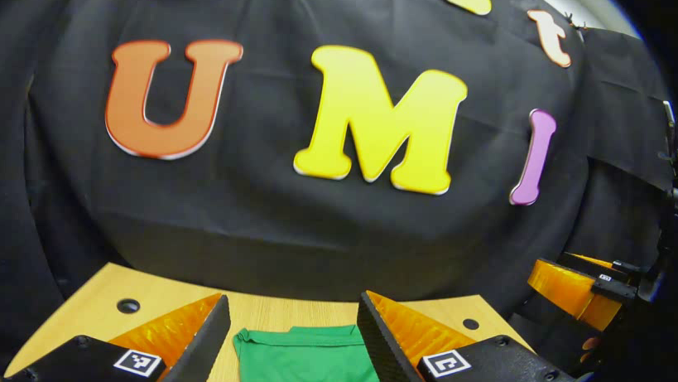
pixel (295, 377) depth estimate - 12.7 inches.
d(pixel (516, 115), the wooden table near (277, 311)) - 30.5 inches.
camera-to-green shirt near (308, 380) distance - 12.7 inches.
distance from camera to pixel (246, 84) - 16.9 inches.
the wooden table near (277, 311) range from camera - 20.1 inches.
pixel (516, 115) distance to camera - 21.2 inches.
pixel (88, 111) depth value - 13.8 inches.
